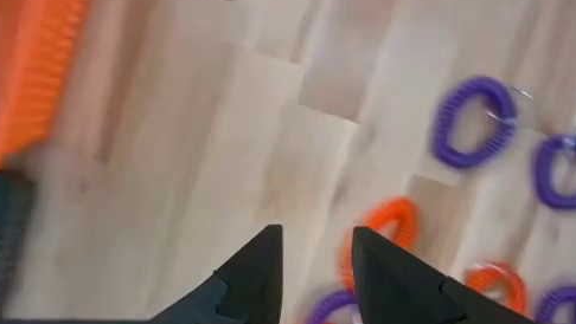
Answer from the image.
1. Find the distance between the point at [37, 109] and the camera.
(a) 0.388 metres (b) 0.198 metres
b
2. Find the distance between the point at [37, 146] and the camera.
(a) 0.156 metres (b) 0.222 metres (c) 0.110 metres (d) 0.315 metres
b
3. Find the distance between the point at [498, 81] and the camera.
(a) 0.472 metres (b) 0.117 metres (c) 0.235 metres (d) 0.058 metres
c
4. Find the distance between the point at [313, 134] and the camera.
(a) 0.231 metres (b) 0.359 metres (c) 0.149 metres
a
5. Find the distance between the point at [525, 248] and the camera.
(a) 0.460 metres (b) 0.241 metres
b
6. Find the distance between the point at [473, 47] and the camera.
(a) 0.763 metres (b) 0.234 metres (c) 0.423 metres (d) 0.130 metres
b
